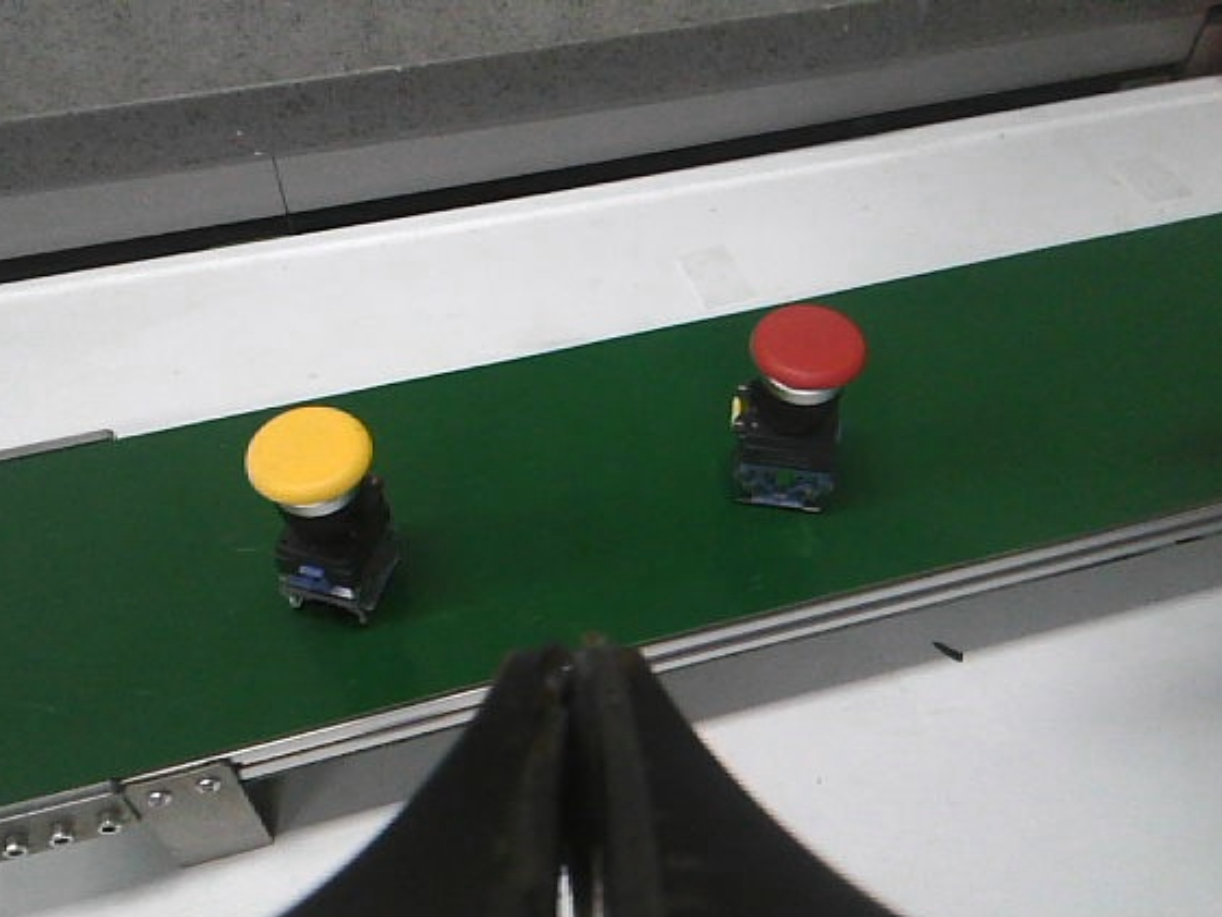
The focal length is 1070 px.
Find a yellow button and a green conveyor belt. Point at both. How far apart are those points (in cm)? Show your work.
Yellow button: pixel (310, 456), depth ≈ 32.5 cm
Green conveyor belt: pixel (101, 630), depth ≈ 37.6 cm
Offset across the image ≈ 10.4 cm
Depth offset = 37.6 − 32.5 = 5.1 cm
Straight-line distance = √(offset across the image² + depth offset²) = √(10.4² + 5.1²) = 11.6 cm
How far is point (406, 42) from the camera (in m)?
0.564
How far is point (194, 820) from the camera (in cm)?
36.6
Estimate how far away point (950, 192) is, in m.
0.637
